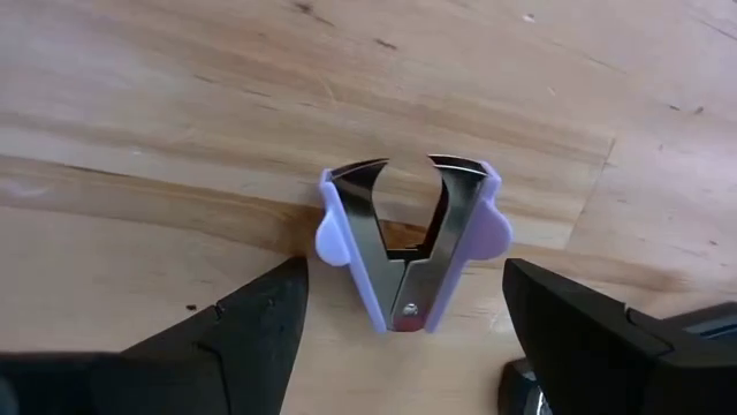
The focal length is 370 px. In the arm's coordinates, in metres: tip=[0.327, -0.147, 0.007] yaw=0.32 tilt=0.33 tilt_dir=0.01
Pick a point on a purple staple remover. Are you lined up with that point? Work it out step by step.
Purple staple remover: pixel (405, 278)
Where the gripper would land: (405, 277)
Error right in the picture ≈ -0.002 m
Error up in the picture ≈ 0.003 m
Picture right, in the arm's axes = (cos(yaw), sin(yaw)) = (cos(0.32), sin(0.32)) = (0.949, 0.315)
Picture up, in the arm's axes = (-sin(yaw), cos(yaw)) = (-0.315, 0.949)
Move = error right × picture right + error up × picture up = -0.002 × (0.949, 0.315) + 0.003 × (-0.315, 0.949) = (-0.003, 0.002) m
Goal = tip + move = (0.327, -0.147) + (-0.003, 0.002) = (0.324, -0.145) m
Length of the move = √((-0.003)² + 0.002²) = 0.004 m
Lined up (within 0.02 m)? 0.004 < 0.02, so yes
